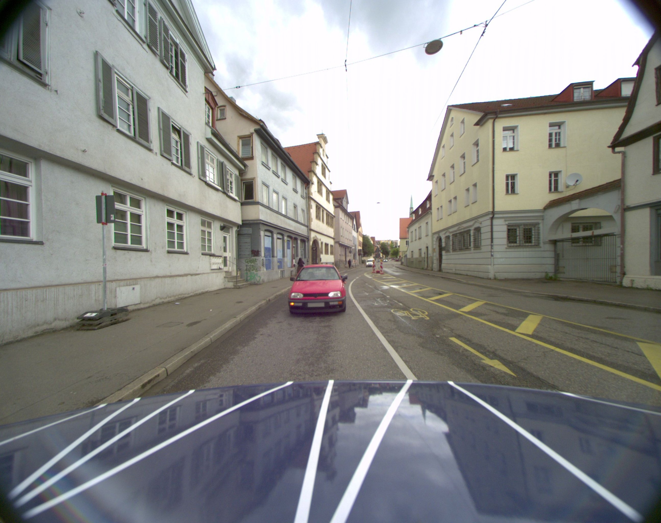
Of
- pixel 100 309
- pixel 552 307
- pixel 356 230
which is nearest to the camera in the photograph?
pixel 100 309

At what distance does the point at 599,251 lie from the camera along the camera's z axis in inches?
579

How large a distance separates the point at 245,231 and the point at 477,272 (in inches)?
653

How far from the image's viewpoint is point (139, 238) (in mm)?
7098

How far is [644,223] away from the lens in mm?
9823

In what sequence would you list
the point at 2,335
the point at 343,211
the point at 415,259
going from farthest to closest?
the point at 343,211 → the point at 415,259 → the point at 2,335

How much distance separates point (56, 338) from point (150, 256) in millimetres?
3156

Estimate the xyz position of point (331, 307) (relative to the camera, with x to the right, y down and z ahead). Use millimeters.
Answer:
(-15, 1197, 6485)

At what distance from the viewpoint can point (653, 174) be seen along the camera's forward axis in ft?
31.2

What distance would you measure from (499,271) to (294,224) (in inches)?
613

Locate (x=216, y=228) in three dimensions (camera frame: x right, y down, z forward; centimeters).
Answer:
(-569, -172, 1141)

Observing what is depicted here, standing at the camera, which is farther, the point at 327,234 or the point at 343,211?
the point at 343,211

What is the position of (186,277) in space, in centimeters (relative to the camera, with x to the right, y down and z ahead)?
(-570, 53, 910)

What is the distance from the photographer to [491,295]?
407 inches

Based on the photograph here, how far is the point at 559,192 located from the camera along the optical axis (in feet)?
48.8

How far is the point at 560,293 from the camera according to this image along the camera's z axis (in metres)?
10.4

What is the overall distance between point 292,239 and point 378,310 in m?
13.7

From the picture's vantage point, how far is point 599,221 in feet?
48.4

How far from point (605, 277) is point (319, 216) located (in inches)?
937

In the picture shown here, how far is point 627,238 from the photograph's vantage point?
10.4 metres

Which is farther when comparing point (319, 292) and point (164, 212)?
point (164, 212)

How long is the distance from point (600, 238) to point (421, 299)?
11134mm
